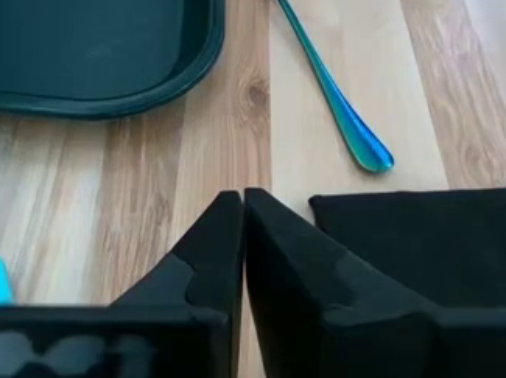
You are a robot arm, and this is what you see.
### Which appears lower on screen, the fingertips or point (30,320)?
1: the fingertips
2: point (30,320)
2: point (30,320)

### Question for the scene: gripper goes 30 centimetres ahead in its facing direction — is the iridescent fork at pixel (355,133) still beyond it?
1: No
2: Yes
1: No

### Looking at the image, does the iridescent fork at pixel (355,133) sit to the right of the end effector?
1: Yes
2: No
1: Yes

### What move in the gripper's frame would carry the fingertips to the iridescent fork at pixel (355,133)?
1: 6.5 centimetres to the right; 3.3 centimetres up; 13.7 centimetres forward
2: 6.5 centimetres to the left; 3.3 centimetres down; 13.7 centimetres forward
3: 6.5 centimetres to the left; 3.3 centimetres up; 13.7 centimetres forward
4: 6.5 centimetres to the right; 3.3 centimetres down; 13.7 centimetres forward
4: 6.5 centimetres to the right; 3.3 centimetres down; 13.7 centimetres forward

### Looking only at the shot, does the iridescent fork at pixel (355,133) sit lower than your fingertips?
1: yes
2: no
2: no

